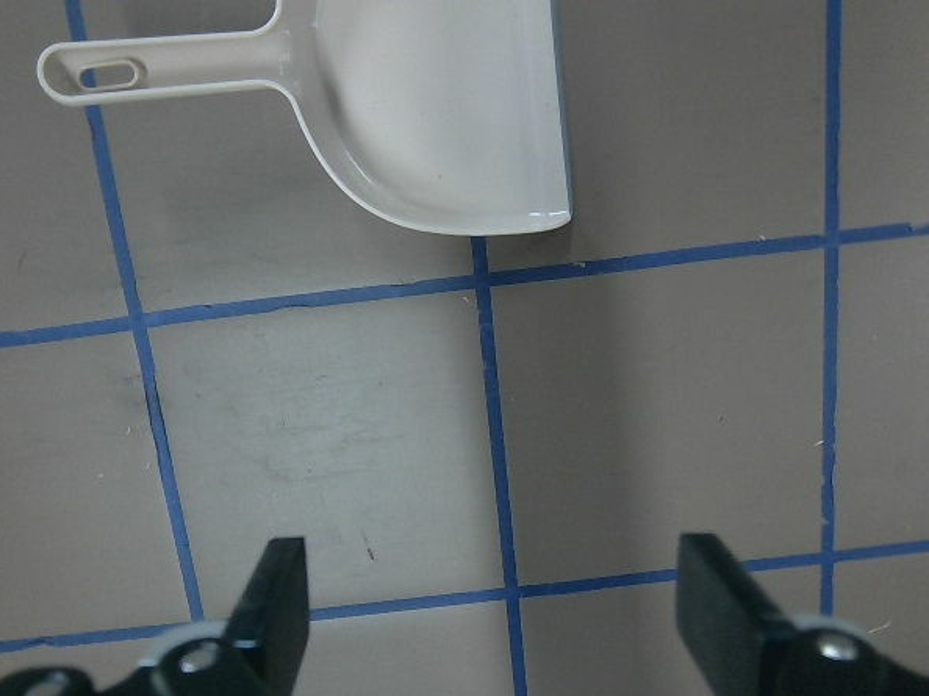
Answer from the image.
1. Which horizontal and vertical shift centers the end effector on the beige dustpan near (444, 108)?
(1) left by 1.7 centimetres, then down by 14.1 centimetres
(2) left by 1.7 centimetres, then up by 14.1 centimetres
2
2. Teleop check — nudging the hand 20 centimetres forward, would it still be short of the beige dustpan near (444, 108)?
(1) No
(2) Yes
2
